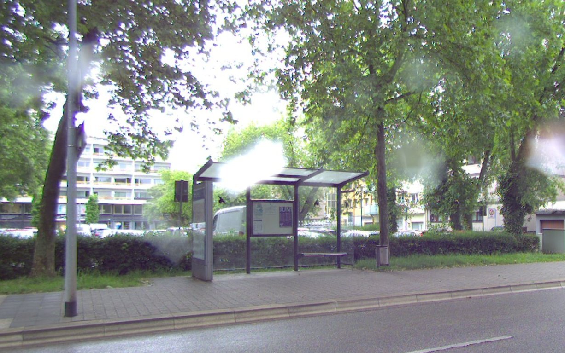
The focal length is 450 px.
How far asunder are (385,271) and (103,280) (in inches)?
272

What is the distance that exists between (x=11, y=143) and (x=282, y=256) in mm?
44188

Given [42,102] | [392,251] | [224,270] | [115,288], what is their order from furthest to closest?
[42,102] > [392,251] > [224,270] > [115,288]

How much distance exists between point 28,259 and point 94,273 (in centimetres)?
178

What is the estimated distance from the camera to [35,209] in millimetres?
11554

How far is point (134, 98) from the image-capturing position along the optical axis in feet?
53.3

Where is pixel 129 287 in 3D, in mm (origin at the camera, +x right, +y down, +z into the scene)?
(-3100, 2209, 9594)

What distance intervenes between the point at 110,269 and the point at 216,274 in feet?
11.3

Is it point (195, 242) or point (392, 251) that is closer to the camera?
point (195, 242)

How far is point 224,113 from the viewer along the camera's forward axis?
1445 cm

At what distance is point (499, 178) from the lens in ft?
67.0

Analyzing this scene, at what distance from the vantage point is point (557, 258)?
15.5m

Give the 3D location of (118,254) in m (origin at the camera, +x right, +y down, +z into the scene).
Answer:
(-4.55, 2.12, 13.19)

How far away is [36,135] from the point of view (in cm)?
5325

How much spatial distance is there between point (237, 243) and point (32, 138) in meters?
46.8

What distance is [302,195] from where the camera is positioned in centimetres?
4764

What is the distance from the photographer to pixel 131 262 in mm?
13395

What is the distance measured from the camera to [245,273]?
466 inches

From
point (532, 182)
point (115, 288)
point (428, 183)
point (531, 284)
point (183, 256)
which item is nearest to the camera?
point (115, 288)

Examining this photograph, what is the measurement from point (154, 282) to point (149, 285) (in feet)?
1.36

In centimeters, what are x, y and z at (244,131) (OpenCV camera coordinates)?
(-355, -415, 4519)

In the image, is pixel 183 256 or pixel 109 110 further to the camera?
pixel 109 110
